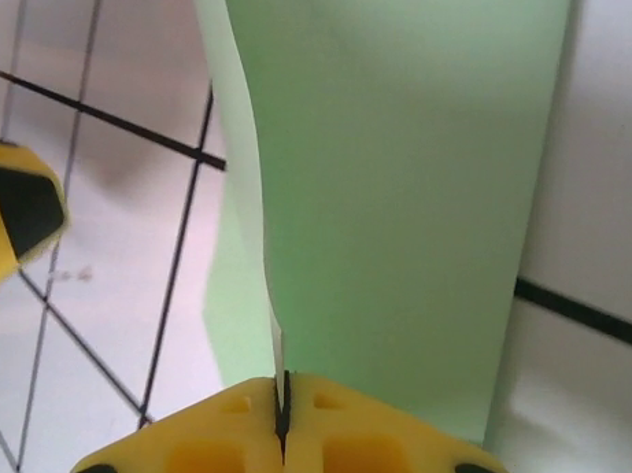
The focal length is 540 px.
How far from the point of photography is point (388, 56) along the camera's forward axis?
0.123 m

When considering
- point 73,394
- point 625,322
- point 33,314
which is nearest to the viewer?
point 625,322

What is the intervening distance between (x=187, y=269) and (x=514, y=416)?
113 mm

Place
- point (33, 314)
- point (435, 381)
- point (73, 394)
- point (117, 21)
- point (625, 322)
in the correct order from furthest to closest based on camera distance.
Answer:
point (33, 314) → point (73, 394) → point (117, 21) → point (435, 381) → point (625, 322)

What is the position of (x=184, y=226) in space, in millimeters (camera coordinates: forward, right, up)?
(186, -46, 3)

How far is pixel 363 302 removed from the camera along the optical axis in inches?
5.15

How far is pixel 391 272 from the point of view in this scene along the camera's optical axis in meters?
0.126

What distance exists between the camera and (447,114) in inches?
4.57

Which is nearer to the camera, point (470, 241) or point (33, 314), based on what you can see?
point (470, 241)

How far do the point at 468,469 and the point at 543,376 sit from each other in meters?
0.050

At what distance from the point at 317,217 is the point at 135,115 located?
0.110 metres

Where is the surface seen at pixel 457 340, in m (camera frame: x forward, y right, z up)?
(0.117, 0.029, -0.022)

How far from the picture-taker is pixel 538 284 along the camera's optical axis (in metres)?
0.108

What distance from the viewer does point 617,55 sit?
9.8cm

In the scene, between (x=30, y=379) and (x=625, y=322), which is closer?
(x=625, y=322)

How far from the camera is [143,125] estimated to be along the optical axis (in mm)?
204

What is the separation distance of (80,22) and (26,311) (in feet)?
0.504

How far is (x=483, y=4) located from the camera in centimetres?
11.0

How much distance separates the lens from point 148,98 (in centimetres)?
20.2

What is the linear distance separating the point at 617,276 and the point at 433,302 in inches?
1.39

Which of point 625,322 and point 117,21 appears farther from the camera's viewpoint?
point 117,21

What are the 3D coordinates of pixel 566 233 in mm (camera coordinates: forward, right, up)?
(105, 47, 1)

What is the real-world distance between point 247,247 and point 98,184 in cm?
10.3
